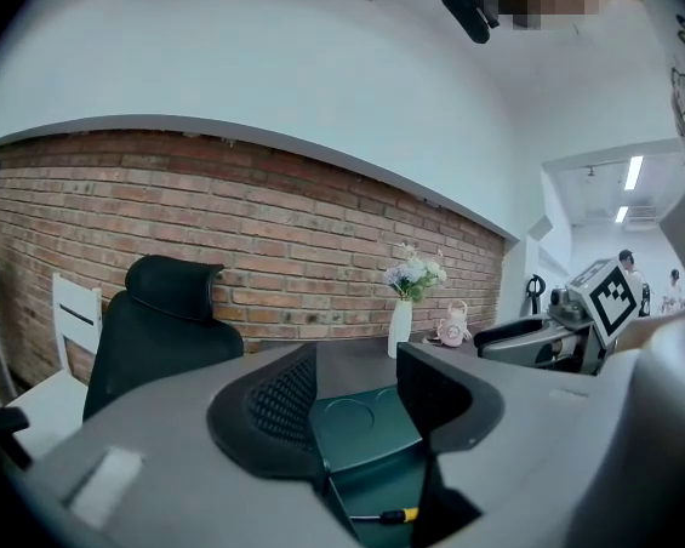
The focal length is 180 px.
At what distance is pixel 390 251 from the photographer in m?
0.772

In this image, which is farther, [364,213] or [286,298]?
[364,213]

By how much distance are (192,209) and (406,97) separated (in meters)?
0.962

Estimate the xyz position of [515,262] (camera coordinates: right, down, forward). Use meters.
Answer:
(1.366, -0.064, 1.097)

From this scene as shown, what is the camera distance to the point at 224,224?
536mm

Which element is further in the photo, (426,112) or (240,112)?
(426,112)

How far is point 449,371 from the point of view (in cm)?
4.9

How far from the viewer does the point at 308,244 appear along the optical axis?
0.644 m

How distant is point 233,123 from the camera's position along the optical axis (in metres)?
0.386

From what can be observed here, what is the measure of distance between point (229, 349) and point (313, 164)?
25.20 inches

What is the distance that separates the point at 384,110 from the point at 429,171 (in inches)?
12.15

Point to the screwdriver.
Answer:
(395,515)

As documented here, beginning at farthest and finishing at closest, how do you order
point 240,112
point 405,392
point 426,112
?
1. point 426,112
2. point 240,112
3. point 405,392

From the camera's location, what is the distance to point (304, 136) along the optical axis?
462 mm

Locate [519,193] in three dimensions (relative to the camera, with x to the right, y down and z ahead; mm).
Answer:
(1431, -630, 1014)

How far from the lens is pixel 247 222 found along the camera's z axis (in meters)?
0.562

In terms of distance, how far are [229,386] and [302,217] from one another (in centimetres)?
62.7

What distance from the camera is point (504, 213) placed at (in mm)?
919
